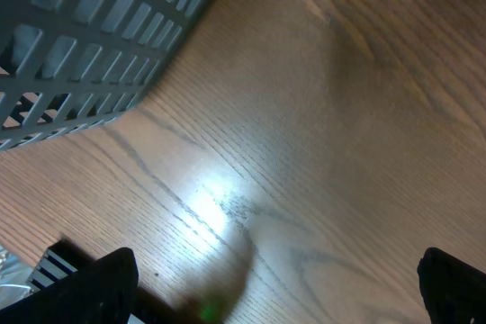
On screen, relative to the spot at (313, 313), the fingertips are higher.
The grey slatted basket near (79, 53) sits 163 millimeters from the gripper's fingertips.
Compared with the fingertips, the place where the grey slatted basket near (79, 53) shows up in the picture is higher.
